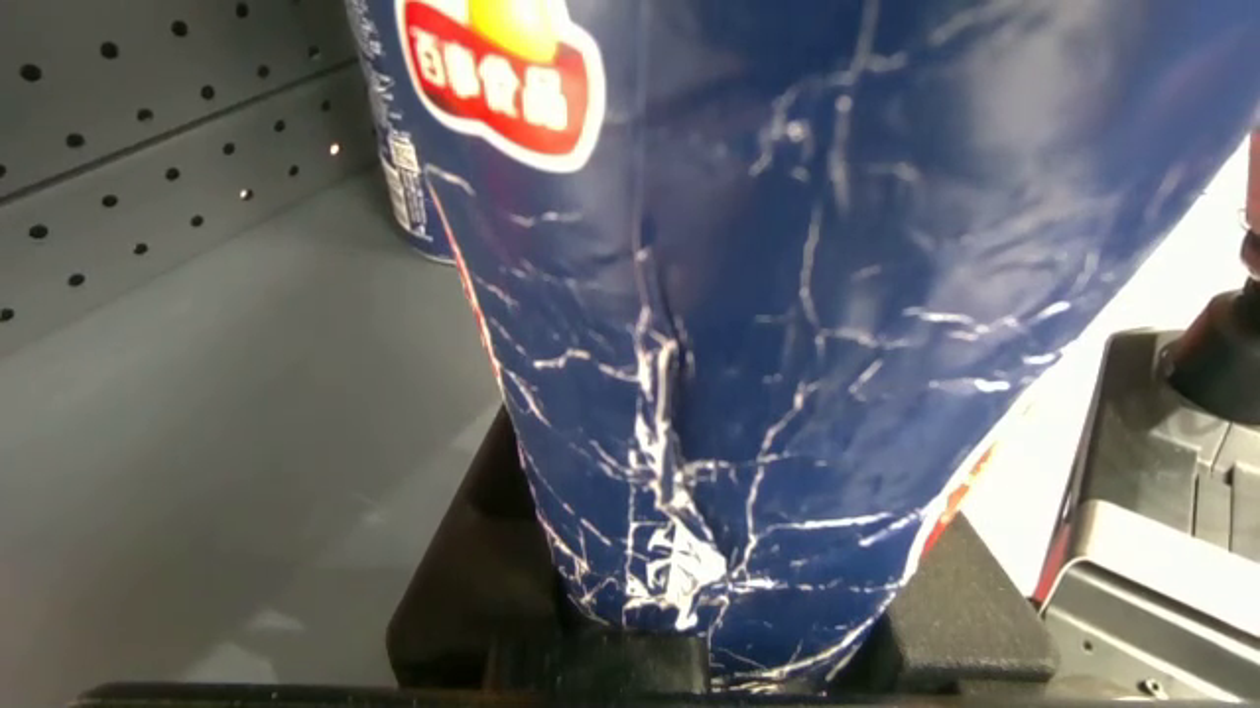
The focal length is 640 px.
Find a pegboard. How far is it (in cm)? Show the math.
Pixel: (99, 233)
Edge pixels: (146, 145), (199, 252)
Size in pixels = √((199 − 146)² + (252 − 145)²) = 119 px
True size ≈ 4.9 cm
Distance = focal length × true size / size in pixels = 640 × 4.9 / 119 = 26.4 cm
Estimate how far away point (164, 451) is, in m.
0.228
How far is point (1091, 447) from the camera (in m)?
0.446
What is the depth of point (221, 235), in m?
0.294
